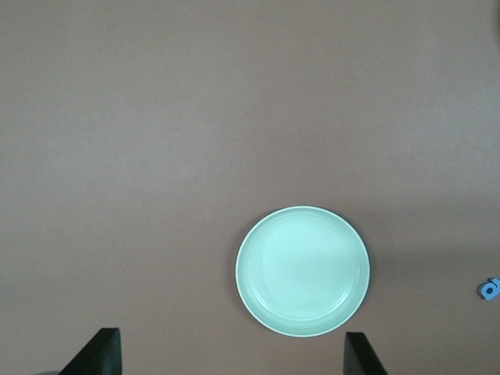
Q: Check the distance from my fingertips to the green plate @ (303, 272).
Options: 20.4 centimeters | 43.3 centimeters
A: 43.3 centimeters
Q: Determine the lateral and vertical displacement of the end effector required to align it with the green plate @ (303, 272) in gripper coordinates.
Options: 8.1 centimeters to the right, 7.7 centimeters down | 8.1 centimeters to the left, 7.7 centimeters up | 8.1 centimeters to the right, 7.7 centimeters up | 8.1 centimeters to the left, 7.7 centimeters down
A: 8.1 centimeters to the right, 7.7 centimeters down
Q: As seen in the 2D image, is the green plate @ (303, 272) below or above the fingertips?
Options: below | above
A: above
